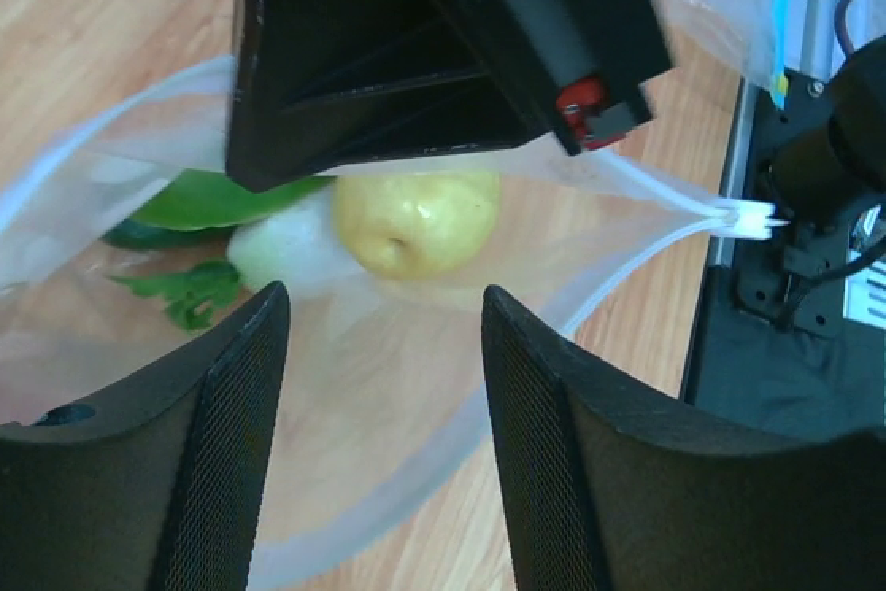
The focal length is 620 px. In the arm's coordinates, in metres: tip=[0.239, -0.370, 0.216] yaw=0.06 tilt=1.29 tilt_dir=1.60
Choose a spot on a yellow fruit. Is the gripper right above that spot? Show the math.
Yellow fruit: pixel (407, 226)
Going straight down, the gripper lands at: (347, 418)
Offset right in the picture ≈ 0.018 m
Offset up in the picture ≈ 0.061 m
Picture right, in the arm's axes = (cos(yaw), sin(yaw)) = (cos(0.06), sin(0.06)) = (0.998, 0.060)
Picture up, in the arm's axes = (-sin(yaw), cos(yaw)) = (-0.060, 0.998)
Move = offset right * picture right + offset up * picture up = 0.018 * (0.998, 0.060) + 0.061 * (-0.060, 0.998) = (0.014, 0.062) m
Target = tip + move = (0.239, -0.370) + (0.014, 0.062) = (0.253, -0.308) m
Length of the move = sqrt(0.014^2 + 0.062^2) = 0.064 m
Lined up (within 0.02 m)? 0.064 >= 0.02, so no
